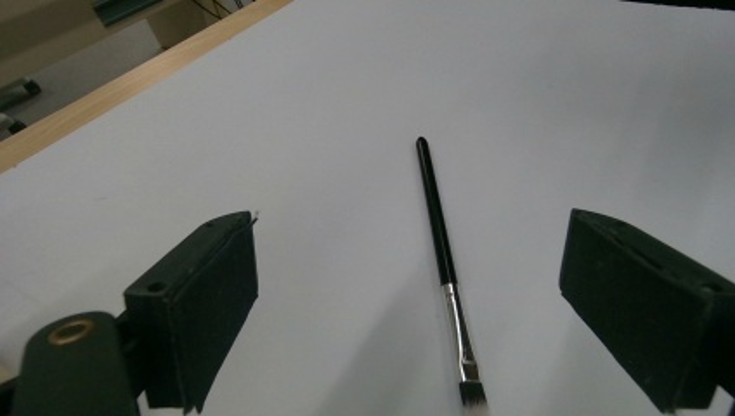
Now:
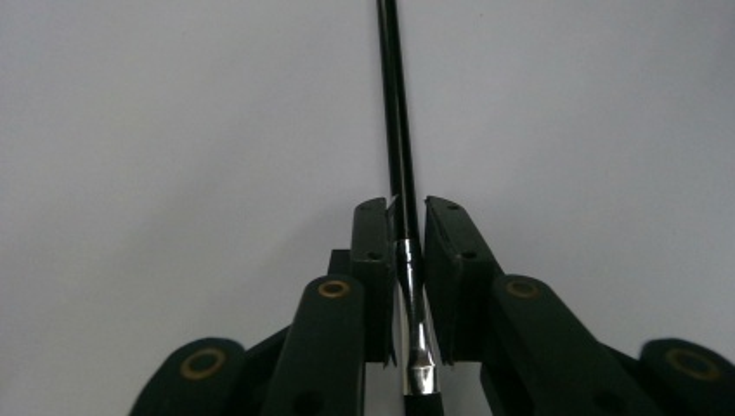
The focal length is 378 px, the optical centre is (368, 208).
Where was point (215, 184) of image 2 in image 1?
[313, 261]
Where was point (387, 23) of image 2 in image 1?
[420, 165]
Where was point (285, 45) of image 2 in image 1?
[355, 180]
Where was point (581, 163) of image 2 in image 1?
[554, 242]
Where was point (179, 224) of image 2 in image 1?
[289, 286]
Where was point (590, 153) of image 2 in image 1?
[559, 236]
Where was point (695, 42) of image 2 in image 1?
[618, 170]
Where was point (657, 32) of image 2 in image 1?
[593, 165]
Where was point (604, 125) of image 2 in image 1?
[566, 219]
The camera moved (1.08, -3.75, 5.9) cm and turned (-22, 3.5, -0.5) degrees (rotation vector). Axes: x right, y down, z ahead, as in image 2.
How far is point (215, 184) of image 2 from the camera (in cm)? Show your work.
Same point in image 1: (313, 261)
Lens distortion: small
With the camera's turn undone = (313, 261) rotated by (22, -3.5, 0.5) degrees = (288, 113)
Shift in x = 288 − 215 = 73 px
Pixels from centre = 288 − 368 = -80 px
Depth = (focal length × move right − pixels from centre × move ahead) ÷ shift = (378 × 1.08 − (-80) × 5.9) ÷ 73 = (408.24 − (-472)) ÷ 73 = 880.24 ÷ 73 = 12.1 cm
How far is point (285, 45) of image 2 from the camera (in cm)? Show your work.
Same point in image 1: (355, 180)
Lens distortion: small
With the camera's turn undone = (355, 180) rotated by (22, -3.5, 0.5) degrees = (330, 21)
Shift in x = 330 − 285 = 45 px
Pixels from centre = 330 − 368 = -38 px
Depth = (focal length × move right − pixels from centre × move ahead) ÷ shift = (378 × 1.08 − (-38) × 5.9) ÷ 45 = (408.24 − (-224.2)) ÷ 45 = 632.44 ÷ 45 = 14.1 cm
